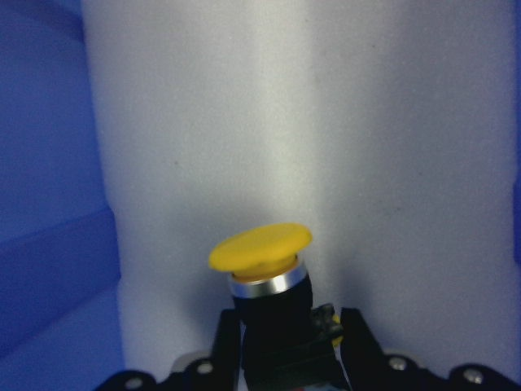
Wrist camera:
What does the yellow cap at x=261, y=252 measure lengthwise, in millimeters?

39

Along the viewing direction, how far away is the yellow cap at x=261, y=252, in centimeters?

13.0

